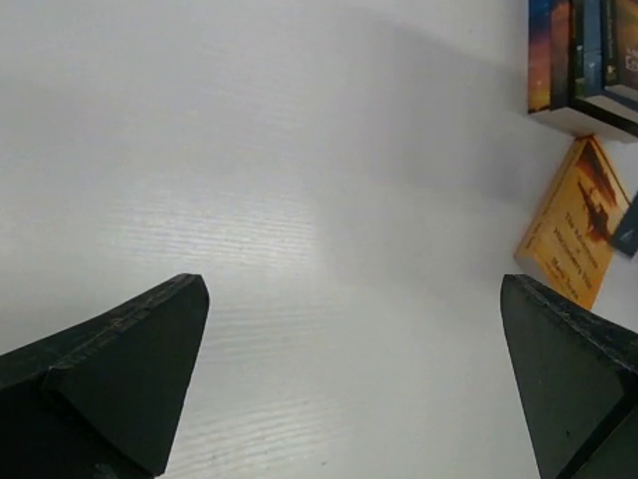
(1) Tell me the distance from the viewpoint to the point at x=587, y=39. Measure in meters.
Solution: 0.438
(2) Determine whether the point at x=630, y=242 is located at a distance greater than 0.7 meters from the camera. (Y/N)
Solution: N
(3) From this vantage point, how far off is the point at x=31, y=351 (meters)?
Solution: 0.097
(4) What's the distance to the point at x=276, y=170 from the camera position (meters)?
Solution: 0.338
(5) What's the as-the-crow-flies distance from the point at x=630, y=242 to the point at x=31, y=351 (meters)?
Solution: 0.292
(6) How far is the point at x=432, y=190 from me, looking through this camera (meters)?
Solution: 0.414
